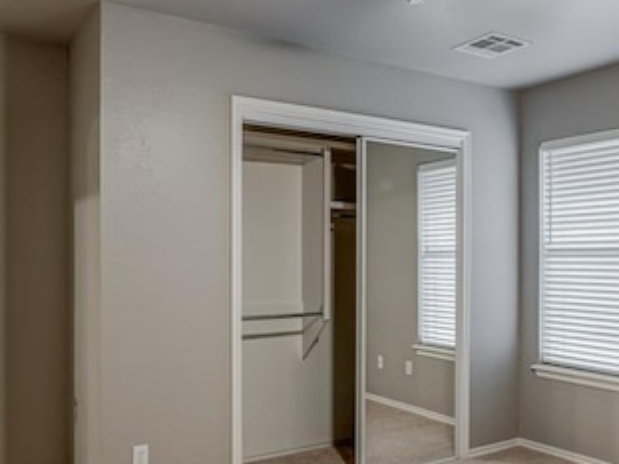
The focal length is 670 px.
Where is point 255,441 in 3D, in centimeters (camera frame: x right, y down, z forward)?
(-34, 135, 425)

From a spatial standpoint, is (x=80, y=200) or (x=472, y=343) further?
(x=472, y=343)

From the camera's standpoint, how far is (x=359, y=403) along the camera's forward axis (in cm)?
397

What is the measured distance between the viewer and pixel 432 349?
4323 millimetres

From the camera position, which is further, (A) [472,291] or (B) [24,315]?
(A) [472,291]

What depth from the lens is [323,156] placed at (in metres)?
4.37

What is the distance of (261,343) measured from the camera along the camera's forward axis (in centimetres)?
430

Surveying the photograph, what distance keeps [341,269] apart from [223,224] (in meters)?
1.22

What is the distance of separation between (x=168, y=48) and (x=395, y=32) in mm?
1168

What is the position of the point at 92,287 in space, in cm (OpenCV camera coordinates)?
(-106, 28, 330)

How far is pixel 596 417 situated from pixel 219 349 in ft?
7.96

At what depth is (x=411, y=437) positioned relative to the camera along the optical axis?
13.8ft

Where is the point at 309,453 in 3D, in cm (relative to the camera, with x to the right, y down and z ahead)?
(0, 147, 437)

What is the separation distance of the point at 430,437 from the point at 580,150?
6.90 feet

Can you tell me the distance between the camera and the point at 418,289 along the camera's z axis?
14.1ft

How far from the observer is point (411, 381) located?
423 cm

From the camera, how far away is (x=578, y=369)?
4.26 meters

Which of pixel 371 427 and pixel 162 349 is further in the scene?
pixel 371 427

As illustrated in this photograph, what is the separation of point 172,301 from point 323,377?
157cm

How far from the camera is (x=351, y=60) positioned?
398 centimetres

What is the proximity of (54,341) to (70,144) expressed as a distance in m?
1.11
